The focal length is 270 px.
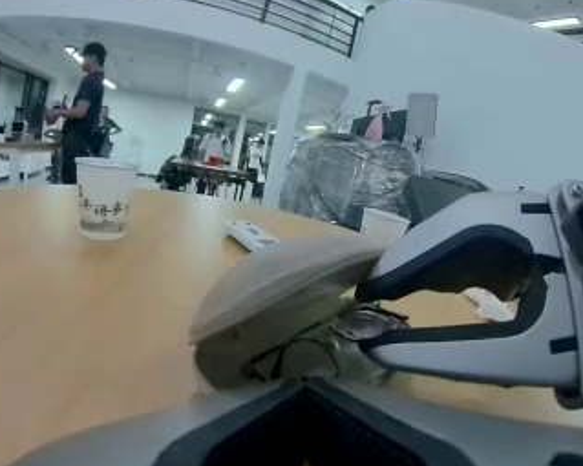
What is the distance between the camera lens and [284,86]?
4.316 meters

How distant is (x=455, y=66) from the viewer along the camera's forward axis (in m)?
2.067

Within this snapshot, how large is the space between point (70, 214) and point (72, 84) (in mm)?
6843

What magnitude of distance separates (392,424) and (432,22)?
11.355 ft

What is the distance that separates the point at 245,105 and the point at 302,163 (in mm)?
4989

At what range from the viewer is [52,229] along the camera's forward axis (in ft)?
0.911

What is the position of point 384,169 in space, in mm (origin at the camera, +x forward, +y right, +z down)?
(1195, 421, -292)

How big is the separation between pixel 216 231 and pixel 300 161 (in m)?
1.052

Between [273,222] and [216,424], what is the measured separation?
0.538 metres

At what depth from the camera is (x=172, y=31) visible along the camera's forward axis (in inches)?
113.26

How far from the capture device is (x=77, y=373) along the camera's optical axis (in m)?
0.117

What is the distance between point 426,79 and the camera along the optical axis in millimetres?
2346

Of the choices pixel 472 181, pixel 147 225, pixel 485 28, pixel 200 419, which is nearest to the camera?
pixel 200 419

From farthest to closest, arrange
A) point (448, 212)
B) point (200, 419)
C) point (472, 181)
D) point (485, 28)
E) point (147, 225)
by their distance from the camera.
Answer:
point (485, 28) → point (472, 181) → point (147, 225) → point (448, 212) → point (200, 419)

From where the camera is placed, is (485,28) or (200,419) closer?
(200,419)

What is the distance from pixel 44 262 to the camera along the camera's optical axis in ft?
0.682

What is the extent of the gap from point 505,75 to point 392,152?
1.609 m

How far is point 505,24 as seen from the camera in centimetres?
163.4

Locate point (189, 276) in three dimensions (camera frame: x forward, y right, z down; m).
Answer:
(0.258, -0.100, 0.042)

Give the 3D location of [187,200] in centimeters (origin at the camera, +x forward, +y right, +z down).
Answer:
(61.9, -24.2, -7.7)

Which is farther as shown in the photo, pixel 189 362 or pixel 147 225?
pixel 147 225

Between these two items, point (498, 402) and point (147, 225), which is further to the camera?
point (147, 225)

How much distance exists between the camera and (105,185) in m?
0.262
